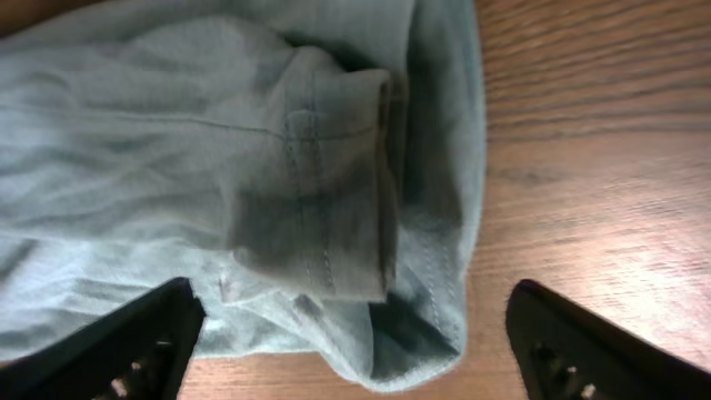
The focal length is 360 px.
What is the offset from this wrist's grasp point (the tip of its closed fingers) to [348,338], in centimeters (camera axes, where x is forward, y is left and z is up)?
(2.3, 0.1, -1.1)

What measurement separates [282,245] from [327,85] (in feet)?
0.14

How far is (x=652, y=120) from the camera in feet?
0.34

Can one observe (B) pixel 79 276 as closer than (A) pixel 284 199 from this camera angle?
No

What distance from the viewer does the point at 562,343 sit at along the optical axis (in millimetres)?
73

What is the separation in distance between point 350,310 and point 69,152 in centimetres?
12.8

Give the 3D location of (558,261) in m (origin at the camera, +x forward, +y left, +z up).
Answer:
(0.122, -0.070, -0.021)

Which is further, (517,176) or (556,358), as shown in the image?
(517,176)

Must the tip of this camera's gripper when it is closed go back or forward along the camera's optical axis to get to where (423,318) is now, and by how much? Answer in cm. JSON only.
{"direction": "forward", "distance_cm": 2.4}

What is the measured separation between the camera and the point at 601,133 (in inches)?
4.20

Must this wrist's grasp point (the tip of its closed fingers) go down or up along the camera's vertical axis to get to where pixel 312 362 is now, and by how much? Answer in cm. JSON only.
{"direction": "down", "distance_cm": 4.0}

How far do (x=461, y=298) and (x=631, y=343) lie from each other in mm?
54

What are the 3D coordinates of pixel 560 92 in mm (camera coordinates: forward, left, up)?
(106, -62, 31)

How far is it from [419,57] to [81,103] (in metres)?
0.12

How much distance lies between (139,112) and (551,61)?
0.14 m

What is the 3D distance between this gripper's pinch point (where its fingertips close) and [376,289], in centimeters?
1.3

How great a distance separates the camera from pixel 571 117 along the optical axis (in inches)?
4.23

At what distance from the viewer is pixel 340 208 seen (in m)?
0.09

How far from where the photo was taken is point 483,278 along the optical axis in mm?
131

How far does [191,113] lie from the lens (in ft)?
0.39

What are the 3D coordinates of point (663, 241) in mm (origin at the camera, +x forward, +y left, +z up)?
(112, -98, -13)

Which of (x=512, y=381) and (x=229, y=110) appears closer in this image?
(x=229, y=110)

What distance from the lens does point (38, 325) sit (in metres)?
0.19

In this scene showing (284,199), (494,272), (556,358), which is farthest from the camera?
(494,272)

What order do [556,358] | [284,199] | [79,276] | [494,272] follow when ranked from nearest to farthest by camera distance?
[556,358]
[284,199]
[494,272]
[79,276]

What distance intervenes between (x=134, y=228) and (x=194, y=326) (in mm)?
70

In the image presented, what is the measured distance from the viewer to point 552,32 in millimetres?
102
